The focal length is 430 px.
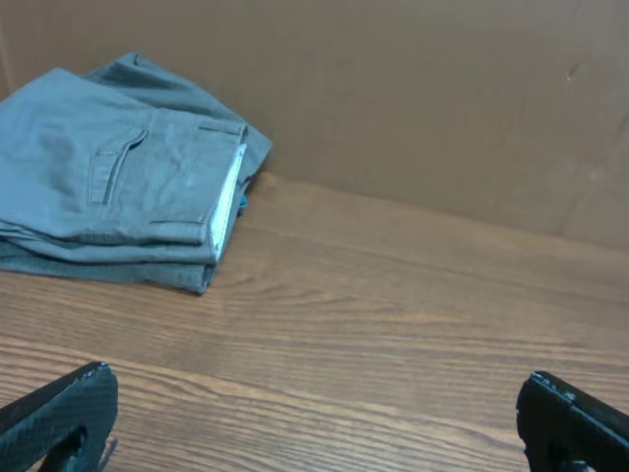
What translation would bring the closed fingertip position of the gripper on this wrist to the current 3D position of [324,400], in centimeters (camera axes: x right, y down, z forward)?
(0.6, 8.1, 20.2)

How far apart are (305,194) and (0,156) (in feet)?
1.095

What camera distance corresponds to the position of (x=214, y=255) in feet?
1.166

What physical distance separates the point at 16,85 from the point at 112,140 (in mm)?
269

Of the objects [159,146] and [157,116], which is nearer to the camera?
[159,146]

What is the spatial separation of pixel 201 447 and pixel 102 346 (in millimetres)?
105

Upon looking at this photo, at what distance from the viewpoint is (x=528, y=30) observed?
0.496 meters

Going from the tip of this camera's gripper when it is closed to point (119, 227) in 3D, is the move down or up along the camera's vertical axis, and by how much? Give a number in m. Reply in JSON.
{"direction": "up", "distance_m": 0.041}

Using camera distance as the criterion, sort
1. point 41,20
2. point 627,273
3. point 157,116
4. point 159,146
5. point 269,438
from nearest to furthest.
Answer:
1. point 269,438
2. point 159,146
3. point 157,116
4. point 41,20
5. point 627,273

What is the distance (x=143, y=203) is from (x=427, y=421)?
0.293 m

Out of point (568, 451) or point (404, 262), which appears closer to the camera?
point (568, 451)

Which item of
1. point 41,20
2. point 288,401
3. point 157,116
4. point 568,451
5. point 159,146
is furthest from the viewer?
point 41,20

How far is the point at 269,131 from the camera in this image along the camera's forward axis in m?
0.584

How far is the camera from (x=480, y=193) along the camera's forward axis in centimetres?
61.0

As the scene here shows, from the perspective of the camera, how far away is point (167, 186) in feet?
1.314

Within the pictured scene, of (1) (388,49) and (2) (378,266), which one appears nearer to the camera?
(2) (378,266)

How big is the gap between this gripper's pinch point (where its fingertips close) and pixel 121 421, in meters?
0.211

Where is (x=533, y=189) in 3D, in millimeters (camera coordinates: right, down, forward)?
(314, -66, 601)

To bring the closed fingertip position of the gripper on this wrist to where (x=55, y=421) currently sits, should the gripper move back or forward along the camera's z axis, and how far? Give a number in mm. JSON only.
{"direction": "back", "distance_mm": 20}

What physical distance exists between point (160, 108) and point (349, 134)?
0.793 ft

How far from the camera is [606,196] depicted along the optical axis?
599 millimetres

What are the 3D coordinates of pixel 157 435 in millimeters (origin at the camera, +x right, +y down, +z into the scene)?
(-93, 118, 251)

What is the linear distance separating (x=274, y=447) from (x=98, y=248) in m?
0.210

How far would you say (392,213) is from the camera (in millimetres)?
584

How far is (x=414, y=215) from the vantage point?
59.5 cm

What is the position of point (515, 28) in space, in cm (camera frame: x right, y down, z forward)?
(23.8, -24.5, 49.6)

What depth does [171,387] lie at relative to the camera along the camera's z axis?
28.1 cm
